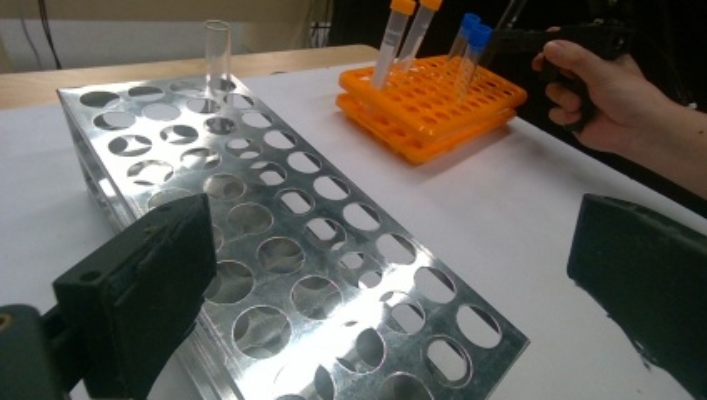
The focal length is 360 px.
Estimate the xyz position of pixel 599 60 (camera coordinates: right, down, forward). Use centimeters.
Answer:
(24.0, -13.6, 34.9)

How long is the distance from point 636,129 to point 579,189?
0.269 ft

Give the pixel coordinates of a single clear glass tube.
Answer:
(217,52)

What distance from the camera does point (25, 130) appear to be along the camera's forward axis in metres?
0.267

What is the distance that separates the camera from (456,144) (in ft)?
1.262

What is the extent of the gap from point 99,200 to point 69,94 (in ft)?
0.210

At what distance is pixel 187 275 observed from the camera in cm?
7.6

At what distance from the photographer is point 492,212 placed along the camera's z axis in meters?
0.337

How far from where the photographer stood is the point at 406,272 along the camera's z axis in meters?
0.157

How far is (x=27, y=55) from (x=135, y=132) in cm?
145.0

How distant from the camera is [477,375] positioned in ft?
0.424

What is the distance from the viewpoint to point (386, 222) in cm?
17.8

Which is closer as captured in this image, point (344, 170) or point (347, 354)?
point (347, 354)

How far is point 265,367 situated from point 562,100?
41.0 centimetres

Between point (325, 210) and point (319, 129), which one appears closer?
point (325, 210)

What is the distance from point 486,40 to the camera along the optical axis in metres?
0.309

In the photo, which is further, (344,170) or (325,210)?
(344,170)

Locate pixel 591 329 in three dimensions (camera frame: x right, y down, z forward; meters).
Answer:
(0.172, 0.093, 0.258)
